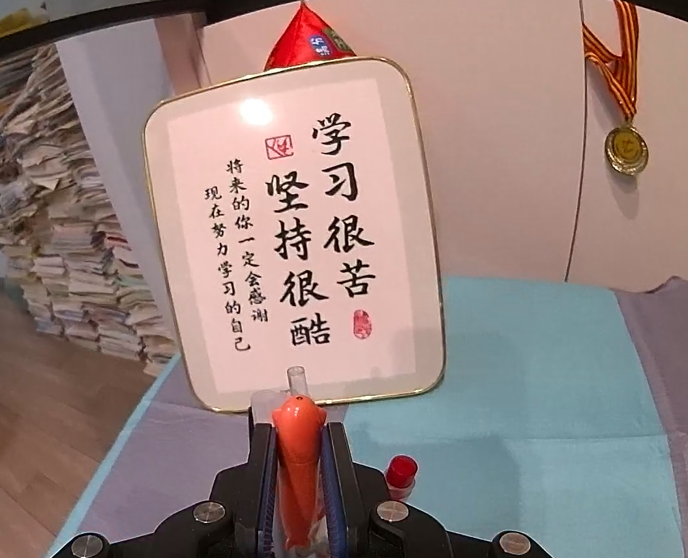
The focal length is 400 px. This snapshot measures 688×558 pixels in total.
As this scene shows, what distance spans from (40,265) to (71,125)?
652 mm

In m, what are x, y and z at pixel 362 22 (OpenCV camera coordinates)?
(0.033, -0.321, 0.427)

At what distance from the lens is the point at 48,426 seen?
909 mm

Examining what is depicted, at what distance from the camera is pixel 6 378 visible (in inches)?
43.80

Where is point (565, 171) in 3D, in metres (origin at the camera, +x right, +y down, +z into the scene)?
(0.293, -0.149, 0.462)

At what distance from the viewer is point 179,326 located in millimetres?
274

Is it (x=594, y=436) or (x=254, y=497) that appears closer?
(x=254, y=497)

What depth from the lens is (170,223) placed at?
263 millimetres

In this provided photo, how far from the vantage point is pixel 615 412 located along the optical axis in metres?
0.237

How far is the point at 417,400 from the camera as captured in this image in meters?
0.277

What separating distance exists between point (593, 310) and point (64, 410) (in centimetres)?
130.9

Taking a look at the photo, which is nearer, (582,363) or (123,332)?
(582,363)

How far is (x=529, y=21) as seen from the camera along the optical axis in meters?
0.370

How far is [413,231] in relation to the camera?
0.261 m

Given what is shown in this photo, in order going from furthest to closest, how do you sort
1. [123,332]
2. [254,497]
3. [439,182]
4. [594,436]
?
1. [123,332]
2. [439,182]
3. [594,436]
4. [254,497]

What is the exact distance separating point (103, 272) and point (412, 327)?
94.1cm

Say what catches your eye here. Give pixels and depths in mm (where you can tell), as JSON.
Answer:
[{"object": "orange pen", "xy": [298, 473], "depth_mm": 105}, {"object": "red-capped pen", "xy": [402, 471]}]

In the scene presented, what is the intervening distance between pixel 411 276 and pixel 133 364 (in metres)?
1.115
